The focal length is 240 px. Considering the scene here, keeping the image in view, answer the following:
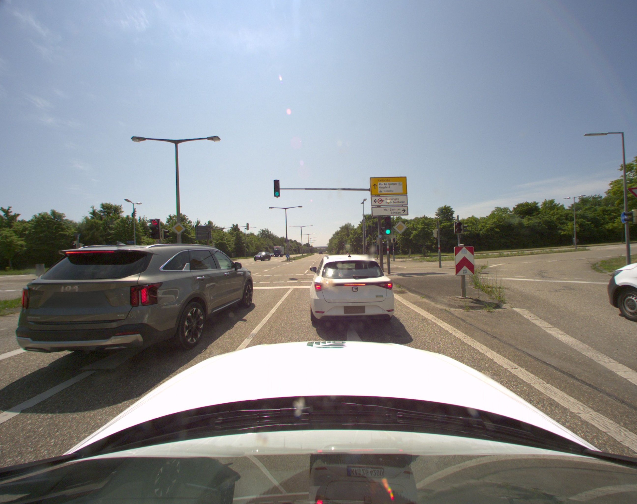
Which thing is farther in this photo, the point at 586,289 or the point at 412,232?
the point at 412,232

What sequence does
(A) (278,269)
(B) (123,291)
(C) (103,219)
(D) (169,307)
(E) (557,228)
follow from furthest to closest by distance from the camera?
1. (E) (557,228)
2. (C) (103,219)
3. (A) (278,269)
4. (D) (169,307)
5. (B) (123,291)

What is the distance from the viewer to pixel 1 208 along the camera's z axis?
42.9 meters

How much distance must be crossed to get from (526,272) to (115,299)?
58.8ft

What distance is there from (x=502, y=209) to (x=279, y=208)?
179 ft

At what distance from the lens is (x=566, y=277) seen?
1110cm

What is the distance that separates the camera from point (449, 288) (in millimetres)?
8094

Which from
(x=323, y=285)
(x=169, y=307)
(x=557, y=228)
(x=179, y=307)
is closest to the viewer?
(x=169, y=307)

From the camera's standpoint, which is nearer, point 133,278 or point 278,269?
point 133,278

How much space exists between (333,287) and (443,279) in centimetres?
808

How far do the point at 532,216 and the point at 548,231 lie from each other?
611cm

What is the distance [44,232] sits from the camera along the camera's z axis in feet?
133

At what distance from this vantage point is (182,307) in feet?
12.0

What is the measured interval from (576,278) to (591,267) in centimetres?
745

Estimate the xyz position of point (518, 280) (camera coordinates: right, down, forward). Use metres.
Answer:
(8.52, 1.30, 10.40)

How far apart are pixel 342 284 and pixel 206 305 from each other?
2500 mm

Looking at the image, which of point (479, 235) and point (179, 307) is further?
point (479, 235)

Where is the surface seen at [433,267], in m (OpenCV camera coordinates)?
(8.67, 1.29, 18.65)

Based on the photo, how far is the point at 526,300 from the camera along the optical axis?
639 cm

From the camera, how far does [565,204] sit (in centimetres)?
6234

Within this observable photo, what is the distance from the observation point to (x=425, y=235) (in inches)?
1765

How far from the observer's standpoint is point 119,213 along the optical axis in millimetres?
54354

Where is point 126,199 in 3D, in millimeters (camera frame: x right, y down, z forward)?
(-21156, -5364, 25615)
